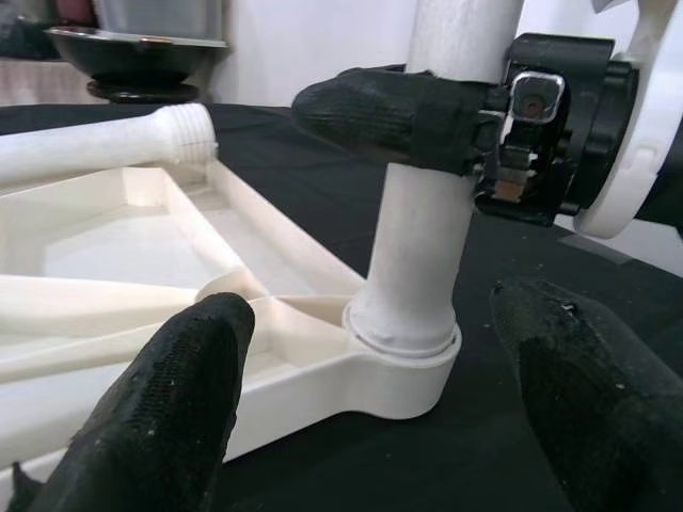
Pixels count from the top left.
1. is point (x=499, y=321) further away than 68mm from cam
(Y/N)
Y
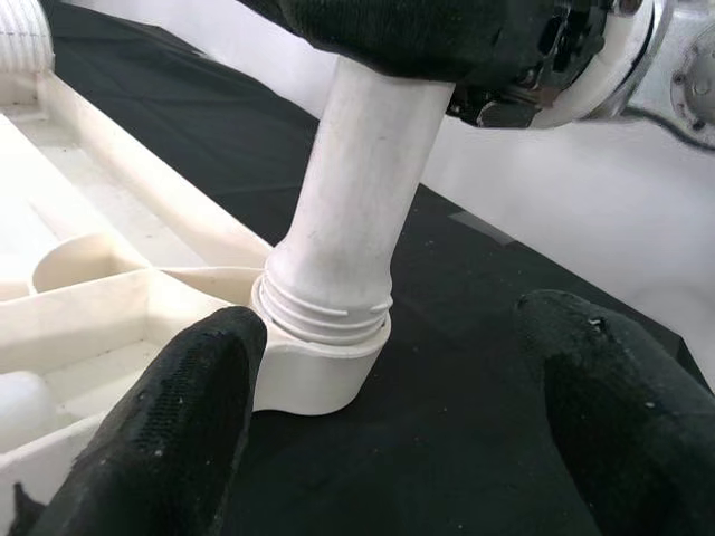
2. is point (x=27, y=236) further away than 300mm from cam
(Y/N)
N
